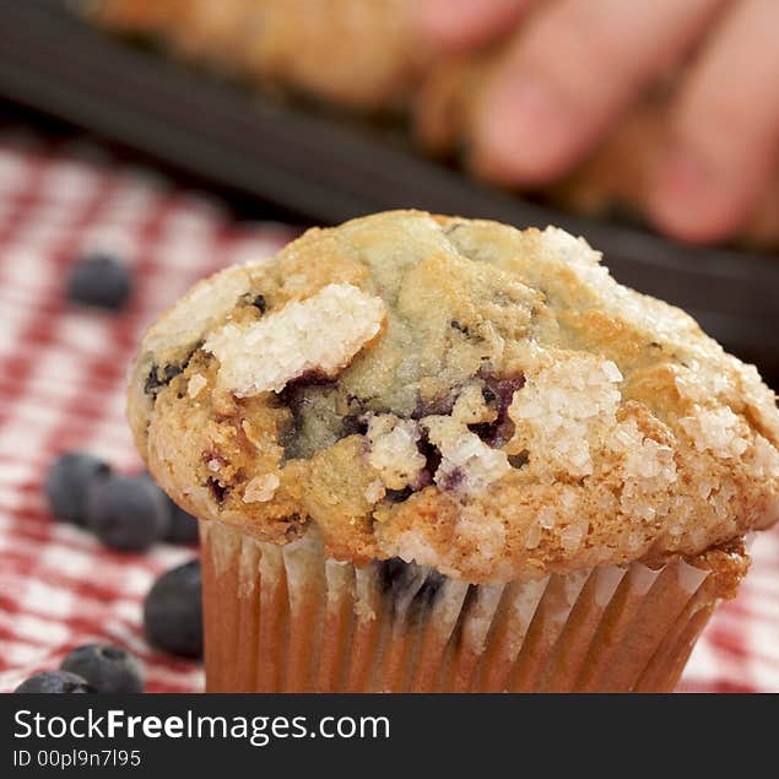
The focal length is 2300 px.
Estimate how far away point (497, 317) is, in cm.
29.1
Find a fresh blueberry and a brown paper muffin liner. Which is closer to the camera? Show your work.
Fresh blueberry: pixel (176, 611), depth ~ 33.3 cm
Brown paper muffin liner: pixel (439, 625), depth ~ 29.2 cm
Compare the depths: 29.2 < 33.3
Closer: brown paper muffin liner
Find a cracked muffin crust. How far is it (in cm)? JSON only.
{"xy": [458, 407], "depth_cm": 28.3}
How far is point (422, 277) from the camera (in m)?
0.294
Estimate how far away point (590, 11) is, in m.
0.479
